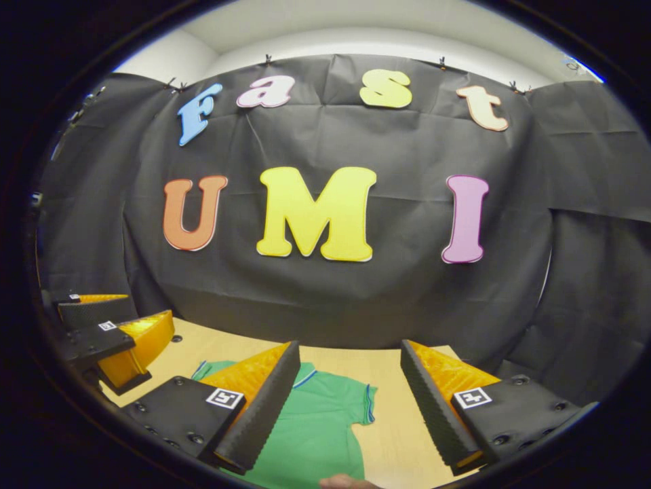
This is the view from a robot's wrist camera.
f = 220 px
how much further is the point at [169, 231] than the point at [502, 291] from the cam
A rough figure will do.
0.16 m

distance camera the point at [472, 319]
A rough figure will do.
0.59 m

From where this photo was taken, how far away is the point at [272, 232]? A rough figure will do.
0.66 m

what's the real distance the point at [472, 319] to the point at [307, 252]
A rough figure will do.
0.63 m

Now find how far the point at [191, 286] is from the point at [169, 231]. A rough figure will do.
0.27 m

